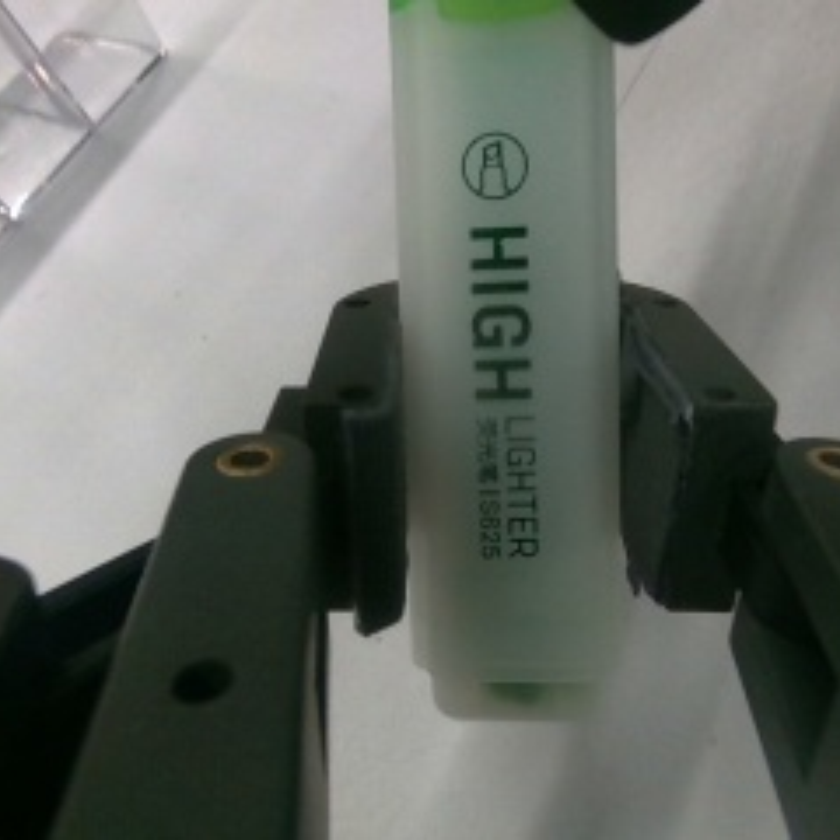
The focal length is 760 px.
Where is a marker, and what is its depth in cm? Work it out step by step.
Pixel: (505, 92)
Edge pixels: (406, 360), (616, 353)
Apparent size = sqrt((616 - 406)^2 + (360 - 353)^2) = 210 px
True size ≈ 2.5 cm
Distance from the camera = focal length * true size / apparent size = 760 * 2.5 / 210 = 9.0 cm
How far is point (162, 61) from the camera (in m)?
0.27
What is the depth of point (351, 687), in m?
0.15
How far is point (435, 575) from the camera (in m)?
0.09
